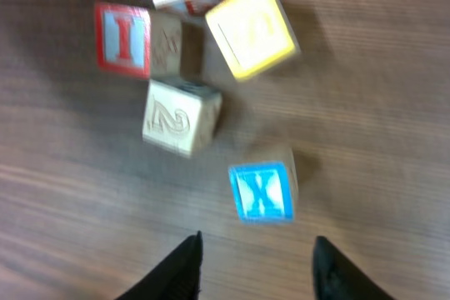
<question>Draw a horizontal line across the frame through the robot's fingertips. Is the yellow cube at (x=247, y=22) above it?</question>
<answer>Yes.</answer>
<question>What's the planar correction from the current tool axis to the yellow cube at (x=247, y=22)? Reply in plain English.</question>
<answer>To line the gripper up with the yellow cube at (x=247, y=22) in its own frame, it should move 0.4 cm left and 7.3 cm up.</answer>
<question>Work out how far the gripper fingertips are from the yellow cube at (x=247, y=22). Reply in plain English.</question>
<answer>Around 9.0 cm to the yellow cube at (x=247, y=22).</answer>
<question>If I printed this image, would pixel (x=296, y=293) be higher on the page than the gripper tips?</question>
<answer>No.</answer>
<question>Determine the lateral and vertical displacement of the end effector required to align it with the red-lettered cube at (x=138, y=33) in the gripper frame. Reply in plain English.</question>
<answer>5.6 cm left and 6.8 cm up should do it.</answer>
